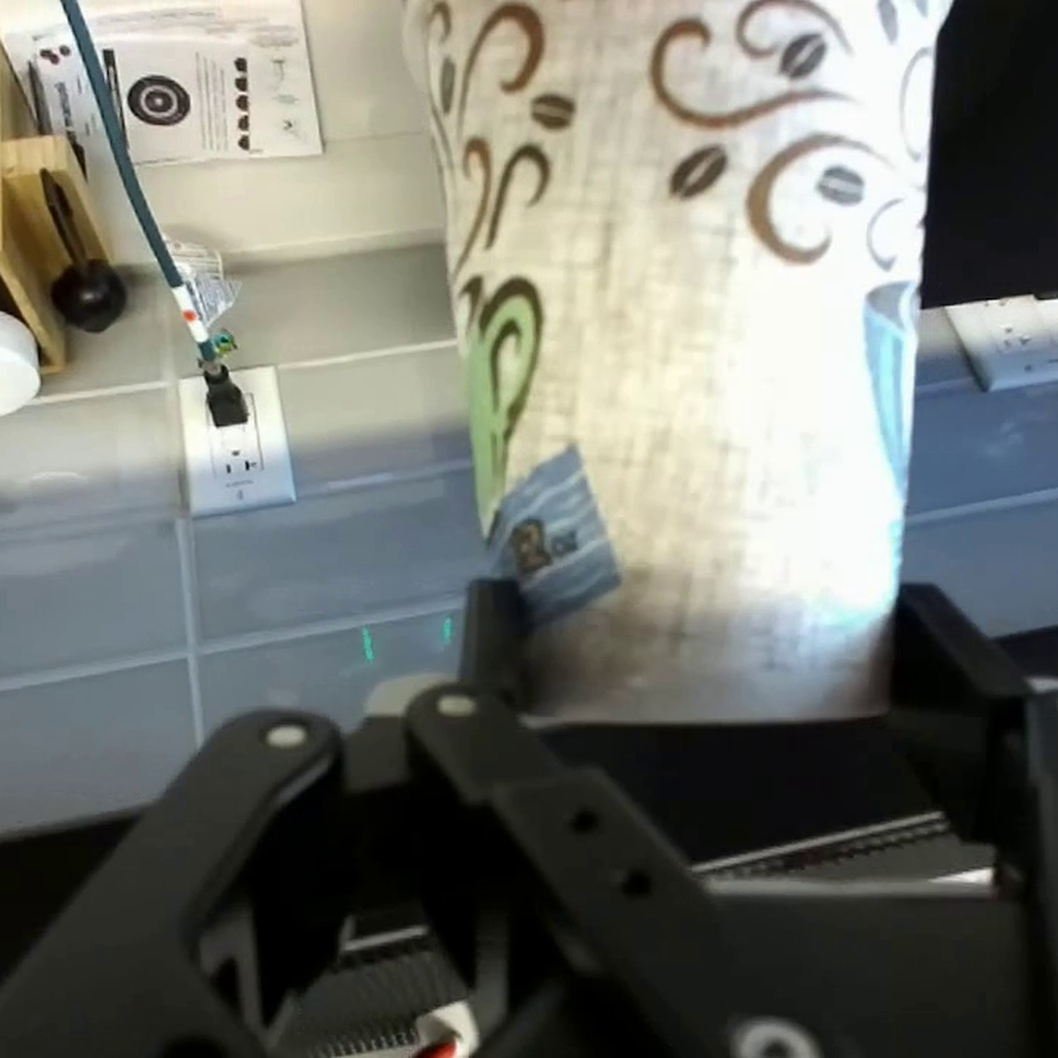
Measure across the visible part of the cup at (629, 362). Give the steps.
Actual span ≈ 6.3 cm
Edges: (466, 362), (914, 362)
Span in the image = 914 - 466 = 448 px
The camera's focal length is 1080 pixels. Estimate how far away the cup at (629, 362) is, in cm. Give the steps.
Distance = focal length · actual span / span in the image = 1080 · 6.3 / 448 = 15.2 cm
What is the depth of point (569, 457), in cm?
15.0
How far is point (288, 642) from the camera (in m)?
0.674
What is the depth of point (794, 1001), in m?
0.074
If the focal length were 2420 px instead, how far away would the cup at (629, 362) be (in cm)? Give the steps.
Distance = focal length · actual span / span in the image = 2420 · 6.3 / 448 = 34.0 cm
